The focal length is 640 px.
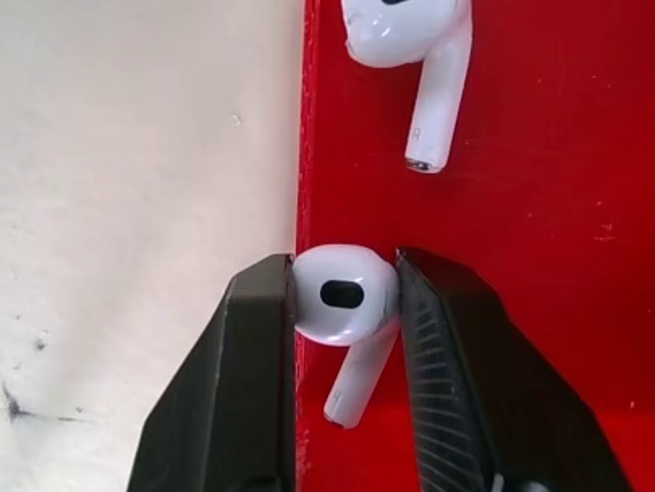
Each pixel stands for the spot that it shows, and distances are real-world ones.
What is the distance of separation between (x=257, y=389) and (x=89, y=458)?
0.079 meters

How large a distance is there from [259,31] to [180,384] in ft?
0.203

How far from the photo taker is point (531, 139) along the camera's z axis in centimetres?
10.7

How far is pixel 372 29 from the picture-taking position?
0.086 m

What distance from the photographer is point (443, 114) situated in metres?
0.094

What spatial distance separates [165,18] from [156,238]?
0.039 m

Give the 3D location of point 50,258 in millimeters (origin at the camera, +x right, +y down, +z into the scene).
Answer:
(-51, 2, 117)

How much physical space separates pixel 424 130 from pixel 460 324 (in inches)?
1.33

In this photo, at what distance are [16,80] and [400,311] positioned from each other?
0.076 metres

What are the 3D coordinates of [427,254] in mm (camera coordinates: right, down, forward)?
(15, 1, 95)

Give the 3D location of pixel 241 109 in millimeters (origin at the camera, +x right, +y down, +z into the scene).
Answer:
(-15, -24, 109)

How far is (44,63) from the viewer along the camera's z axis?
0.107 metres

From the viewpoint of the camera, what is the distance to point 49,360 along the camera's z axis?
122 millimetres

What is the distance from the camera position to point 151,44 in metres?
0.107

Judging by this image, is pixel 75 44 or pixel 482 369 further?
pixel 75 44

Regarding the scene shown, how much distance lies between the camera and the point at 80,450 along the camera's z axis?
12.8 cm

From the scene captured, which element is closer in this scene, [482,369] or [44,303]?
[482,369]

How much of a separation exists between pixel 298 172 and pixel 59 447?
74 millimetres

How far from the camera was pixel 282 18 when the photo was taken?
105mm

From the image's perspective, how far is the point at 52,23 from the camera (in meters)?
0.106

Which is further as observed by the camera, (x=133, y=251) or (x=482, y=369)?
(x=133, y=251)
